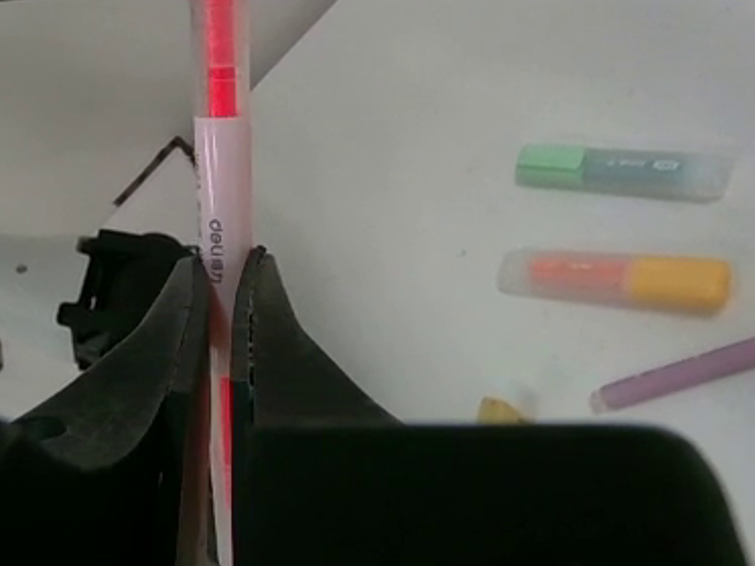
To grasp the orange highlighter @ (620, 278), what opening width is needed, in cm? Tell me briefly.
Just about 2.6 centimeters.
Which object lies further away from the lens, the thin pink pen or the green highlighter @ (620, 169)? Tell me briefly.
It's the green highlighter.
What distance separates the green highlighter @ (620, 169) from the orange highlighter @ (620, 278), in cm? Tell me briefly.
Looks like 6.8 centimeters.
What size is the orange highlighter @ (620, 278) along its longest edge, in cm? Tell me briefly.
12.1 centimeters.
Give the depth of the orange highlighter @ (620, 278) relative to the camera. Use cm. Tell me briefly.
Its depth is about 39.4 centimeters.
